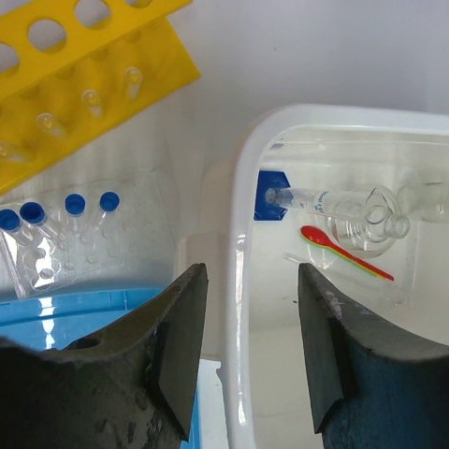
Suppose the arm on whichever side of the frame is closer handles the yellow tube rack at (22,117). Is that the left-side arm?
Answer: Yes.
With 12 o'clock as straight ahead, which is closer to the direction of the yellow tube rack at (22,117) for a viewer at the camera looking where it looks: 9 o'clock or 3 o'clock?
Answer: 9 o'clock.
